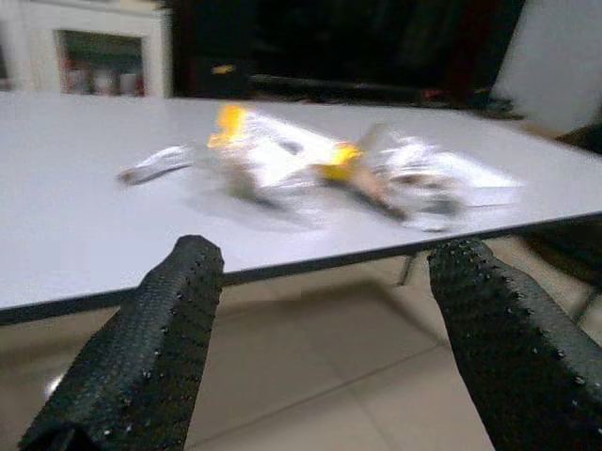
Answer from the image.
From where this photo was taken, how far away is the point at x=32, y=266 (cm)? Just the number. 28.8
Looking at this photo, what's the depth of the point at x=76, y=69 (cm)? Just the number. 118.1
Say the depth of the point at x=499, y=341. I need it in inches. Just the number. 2.9
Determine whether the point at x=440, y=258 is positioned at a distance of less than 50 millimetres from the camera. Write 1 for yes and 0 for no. 0
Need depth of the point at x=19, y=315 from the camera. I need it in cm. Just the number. 25.5
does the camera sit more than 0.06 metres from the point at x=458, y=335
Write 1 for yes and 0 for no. 1
